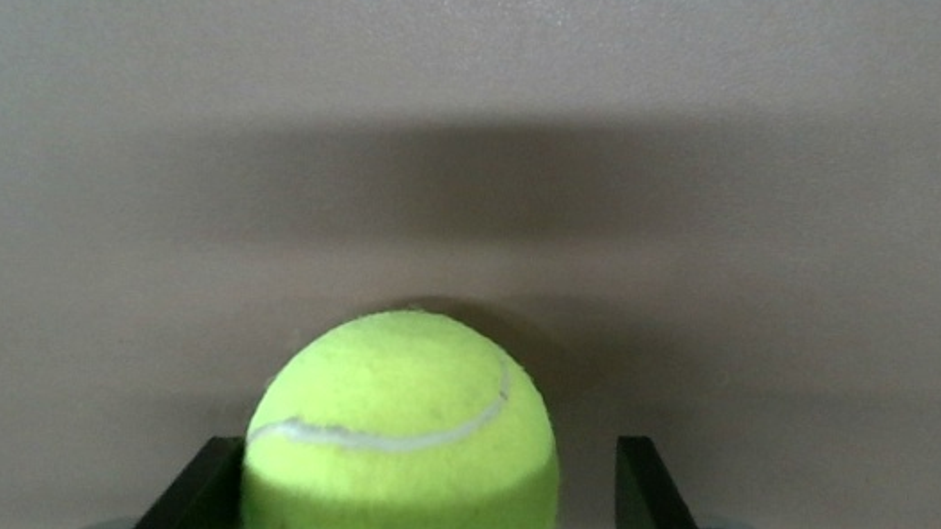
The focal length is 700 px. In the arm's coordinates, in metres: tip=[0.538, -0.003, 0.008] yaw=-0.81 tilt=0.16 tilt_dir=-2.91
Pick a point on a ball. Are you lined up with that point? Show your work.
Ball: pixel (402, 463)
Going straight down, the gripper lands at: (431, 455)
Error right in the image: about 0.002 m
Error up in the image: about 0.023 m
Image right, in the arm's axes = (cos(yaw), sin(yaw)) = (cos(-0.81), sin(-0.81)) = (0.689, -0.724)
Image up, in the arm's axes = (-sin(yaw), cos(yaw)) = (0.724, 0.689)
Move = error right * image right + error up * image up = 0.002 * (0.689, -0.724) + 0.023 * (0.724, 0.689) = (0.018, 0.014) m
New position = tip + move = (0.538, -0.003) + (0.018, 0.014) = (0.556, 0.011) m
Length of the move = sqrt(0.018^2 + 0.014^2) = 0.023 m
Lined up (within 0.02 m)? 0.023 >= 0.02, so no
